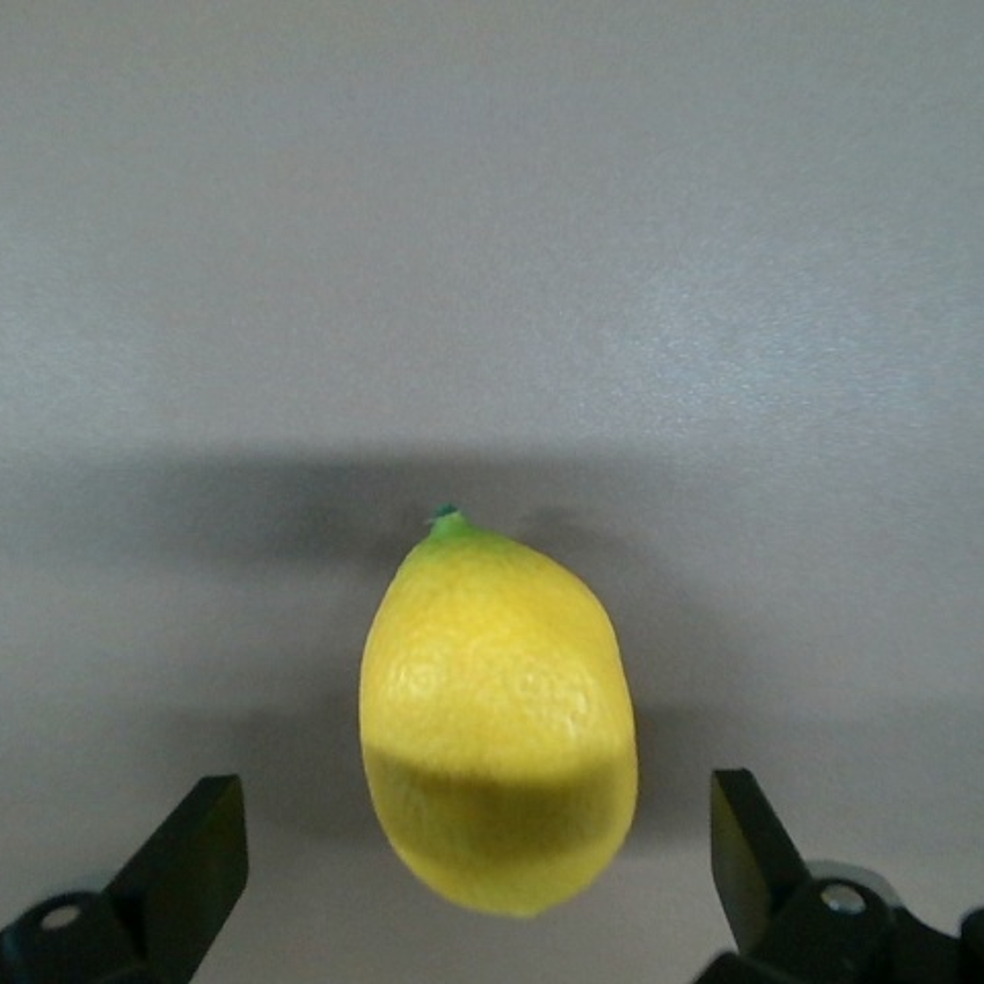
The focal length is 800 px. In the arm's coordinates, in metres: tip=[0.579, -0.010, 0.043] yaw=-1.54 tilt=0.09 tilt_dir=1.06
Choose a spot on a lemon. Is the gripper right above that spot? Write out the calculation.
Lemon: at (495, 716)
Where the gripper would land: (479, 784)
Offset right in the picture: about 0.005 m
Offset up in the picture: about 0.019 m
Picture right, in the arm's axes = (cos(yaw), sin(yaw)) = (cos(-1.54), sin(-1.54)) = (0.031, -1.000)
Picture up, in the arm's axes = (-sin(yaw), cos(yaw)) = (1.000, 0.031)
Move = offset right * picture right + offset up * picture up = 0.005 * (0.031, -1.000) + 0.019 * (1.000, 0.031) = (0.019, -0.004) m
Target = tip + move = (0.579, -0.010) + (0.019, -0.004) = (0.598, -0.014) m
Length of the move = sqrt(0.019^2 + (-0.004)^2) = 0.019 m
Lined up (within 0.02 m)? 0.019 < 0.02, so yes
